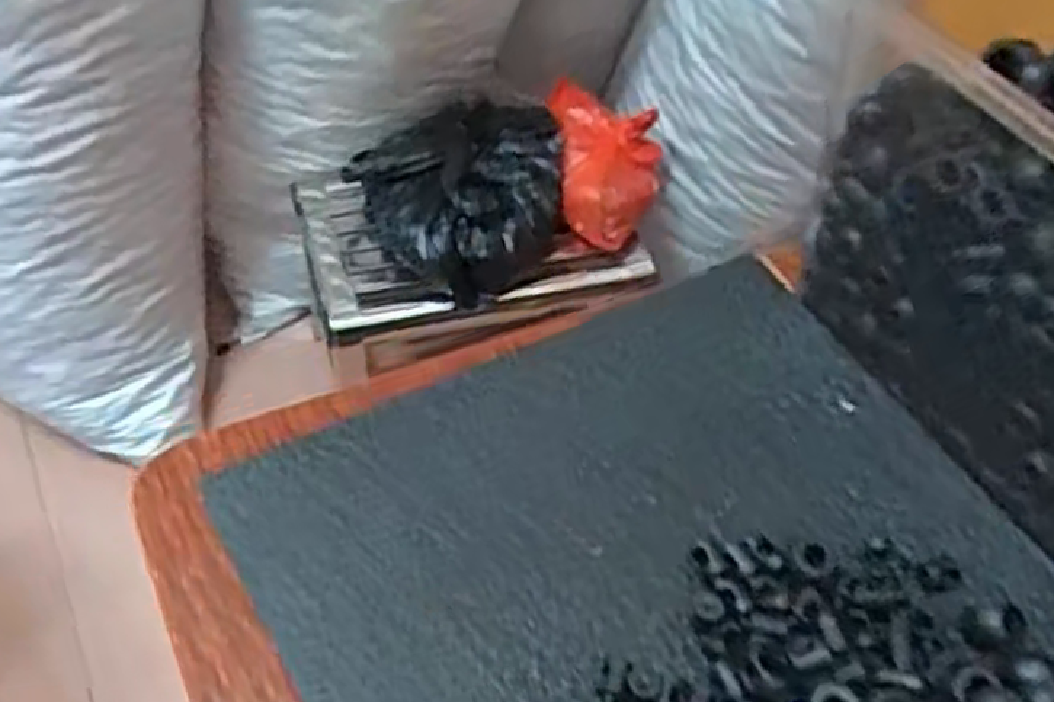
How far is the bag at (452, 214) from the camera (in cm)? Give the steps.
Edges: (371, 238), (560, 135)
Actual size ≈ 18.4 cm
Apparent size = √((560 - 371)² + (238 - 135)²) = 215 px
Focal length ≈ 1030 px
Distance = focal length · actual size / apparent size = 1030 · 18.4 / 215 = 88.1 cm
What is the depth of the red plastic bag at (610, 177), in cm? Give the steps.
Edges: (578, 85), (603, 252)
Actual size ≈ 15.1 cm
Apparent size = √((603 - 578)² + (252 - 85)²) = 169 px
Distance = focal length · actual size / apparent size = 1030 · 15.1 / 169 = 92.0 cm
